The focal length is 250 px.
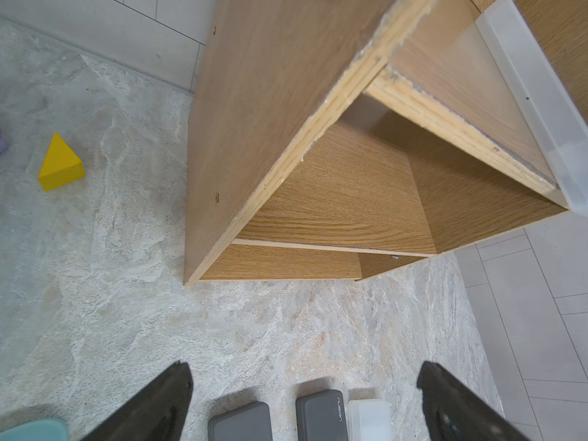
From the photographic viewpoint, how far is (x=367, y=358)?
421 mm

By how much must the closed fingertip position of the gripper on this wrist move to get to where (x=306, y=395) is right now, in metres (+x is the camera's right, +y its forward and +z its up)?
(0.013, 0.246, -0.178)

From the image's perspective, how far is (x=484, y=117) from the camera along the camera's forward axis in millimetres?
123

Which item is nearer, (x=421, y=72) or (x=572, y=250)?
(x=421, y=72)

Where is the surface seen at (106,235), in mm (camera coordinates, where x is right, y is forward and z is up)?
(-218, 300, -17)

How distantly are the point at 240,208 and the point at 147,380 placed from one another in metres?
0.24

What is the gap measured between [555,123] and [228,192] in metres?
0.25

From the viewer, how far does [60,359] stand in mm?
245

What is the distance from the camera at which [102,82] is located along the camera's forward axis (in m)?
0.37

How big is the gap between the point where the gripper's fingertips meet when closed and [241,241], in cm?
12.2

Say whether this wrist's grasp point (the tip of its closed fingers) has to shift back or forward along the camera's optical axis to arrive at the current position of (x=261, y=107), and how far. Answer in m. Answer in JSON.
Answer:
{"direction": "forward", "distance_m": 0.048}

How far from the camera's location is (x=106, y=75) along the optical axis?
1.220ft

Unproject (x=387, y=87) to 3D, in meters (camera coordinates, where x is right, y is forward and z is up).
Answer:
(0.032, 0.084, 0.043)

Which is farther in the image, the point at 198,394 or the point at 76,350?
the point at 198,394

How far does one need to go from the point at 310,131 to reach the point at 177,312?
289 mm

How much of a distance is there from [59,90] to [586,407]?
1.08 meters

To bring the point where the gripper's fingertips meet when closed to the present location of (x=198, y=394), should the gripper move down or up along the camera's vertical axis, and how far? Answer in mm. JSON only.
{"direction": "down", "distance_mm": 136}

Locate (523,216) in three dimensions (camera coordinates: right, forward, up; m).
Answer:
(0.252, 0.256, 0.004)

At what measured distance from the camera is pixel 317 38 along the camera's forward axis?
97 millimetres

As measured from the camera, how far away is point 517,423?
1.857ft

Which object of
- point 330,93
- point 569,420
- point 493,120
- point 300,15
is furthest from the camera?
point 569,420

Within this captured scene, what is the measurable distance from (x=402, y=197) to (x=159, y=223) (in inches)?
12.93

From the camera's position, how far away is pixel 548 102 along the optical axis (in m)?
0.18

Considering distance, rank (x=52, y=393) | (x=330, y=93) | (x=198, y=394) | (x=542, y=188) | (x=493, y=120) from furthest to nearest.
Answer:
(x=198, y=394) → (x=52, y=393) → (x=542, y=188) → (x=493, y=120) → (x=330, y=93)

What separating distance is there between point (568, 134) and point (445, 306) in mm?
535

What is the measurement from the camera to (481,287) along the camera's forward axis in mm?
662
